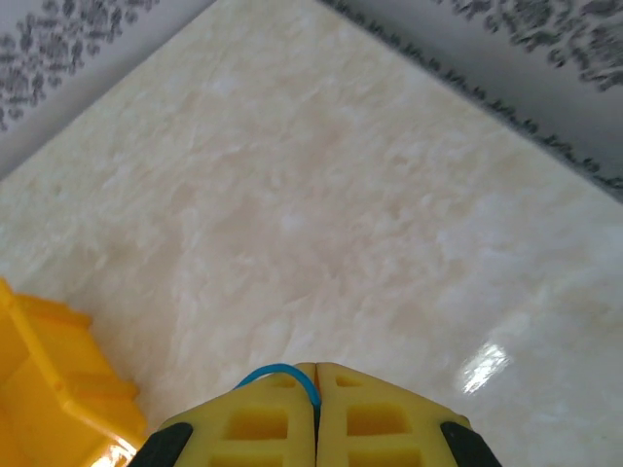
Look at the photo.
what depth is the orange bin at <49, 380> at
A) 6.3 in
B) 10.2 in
B
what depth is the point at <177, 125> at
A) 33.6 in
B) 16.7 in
B
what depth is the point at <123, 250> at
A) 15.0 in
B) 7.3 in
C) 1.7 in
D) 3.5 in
A
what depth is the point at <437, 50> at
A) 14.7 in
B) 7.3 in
A
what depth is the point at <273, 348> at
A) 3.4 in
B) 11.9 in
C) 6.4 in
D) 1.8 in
B
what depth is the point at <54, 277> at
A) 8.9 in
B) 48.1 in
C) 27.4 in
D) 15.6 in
D
